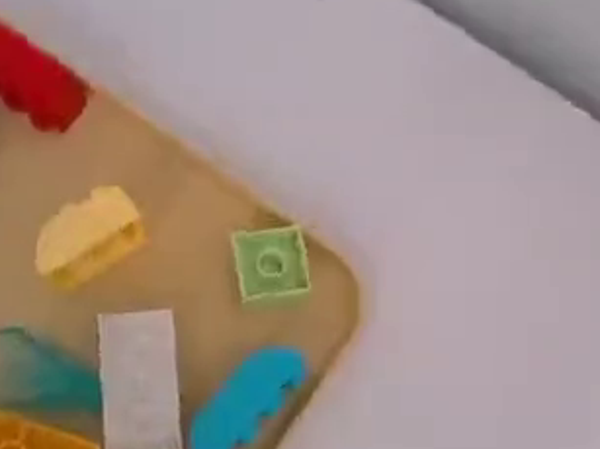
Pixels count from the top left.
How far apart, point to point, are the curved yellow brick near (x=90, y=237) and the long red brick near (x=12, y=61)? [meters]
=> 0.09
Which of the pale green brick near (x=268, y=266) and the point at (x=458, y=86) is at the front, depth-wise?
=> pale green brick near (x=268, y=266)
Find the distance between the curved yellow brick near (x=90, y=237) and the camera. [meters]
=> 0.34
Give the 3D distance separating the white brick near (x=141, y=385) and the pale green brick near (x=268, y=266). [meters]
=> 0.08
